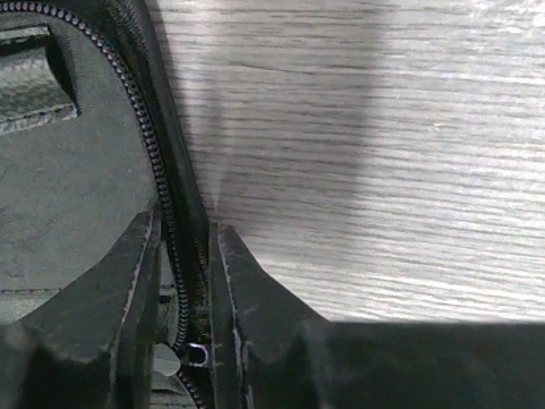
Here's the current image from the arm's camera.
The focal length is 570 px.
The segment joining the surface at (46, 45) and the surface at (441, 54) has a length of 9.1 centimeters.
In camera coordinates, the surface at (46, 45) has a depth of 13.1 centimeters.
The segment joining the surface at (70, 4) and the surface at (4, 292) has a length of 9.9 centimeters.
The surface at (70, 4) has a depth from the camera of 12.7 centimeters.
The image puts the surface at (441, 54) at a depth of 12.4 centimeters.
